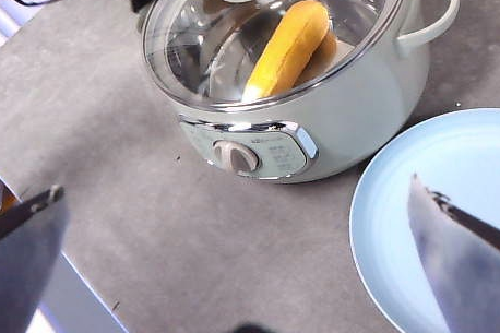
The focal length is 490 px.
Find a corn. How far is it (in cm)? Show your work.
Location: (302, 28)
Edges: (268, 43), (305, 66)
Size in pixels = √((305 − 268)² + (66 − 43)²) = 44 px
Actual size ≈ 4.1 cm
Depth = focal length × actual size ÷ size in pixels = 490 × 4.1 ÷ 44 = 45.7 cm
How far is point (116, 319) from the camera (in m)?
0.05
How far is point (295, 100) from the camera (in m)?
0.36
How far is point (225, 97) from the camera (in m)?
0.49
